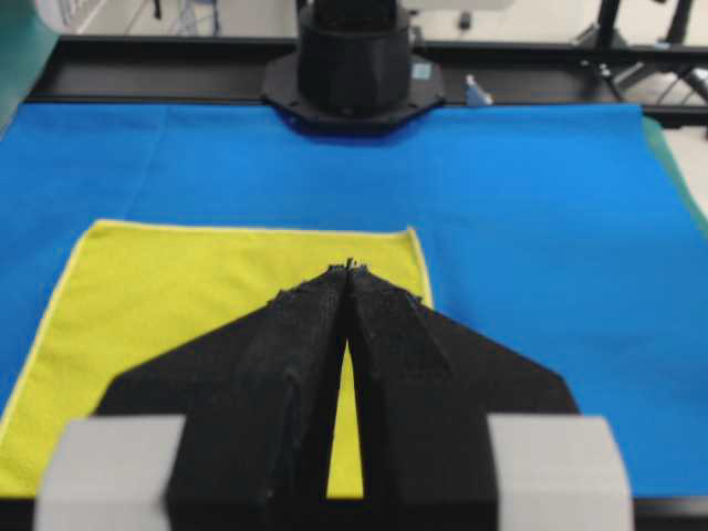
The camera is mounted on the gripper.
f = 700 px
Query: Would you say the yellow towel seen at (189, 300) sits under 37 cm away from the camera?
Result: No.
Query: Of point (540, 328) and point (324, 123), is the latter farther from the camera?
Result: Yes.
Query: I want to know how far point (676, 51) is from the camera.
Result: ~80.2 cm.
Query: Which is the closer of the two, point (70, 237) or point (41, 347)?
Result: Point (41, 347).
Query: Point (382, 169) — depth?
Result: ~64.0 cm.
Query: What's the range from the camera to point (283, 259)?
Result: ~55.2 cm.
